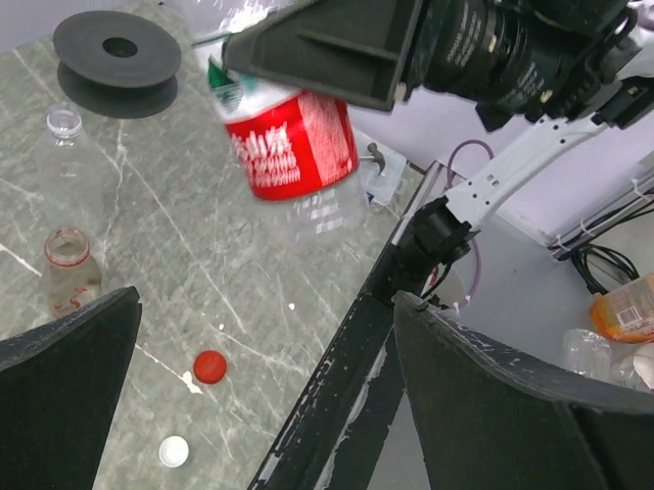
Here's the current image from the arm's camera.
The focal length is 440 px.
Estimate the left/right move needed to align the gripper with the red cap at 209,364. Estimate: 3.3 in left.
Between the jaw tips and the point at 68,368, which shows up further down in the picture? In the picture, the point at 68,368 appears further down.
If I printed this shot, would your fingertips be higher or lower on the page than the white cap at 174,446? In the shot, the fingertips appear higher than the white cap at 174,446.
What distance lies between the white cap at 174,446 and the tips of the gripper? About 15.6 in from the white cap at 174,446.
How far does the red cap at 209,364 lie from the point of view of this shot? 21.2 in from the camera.
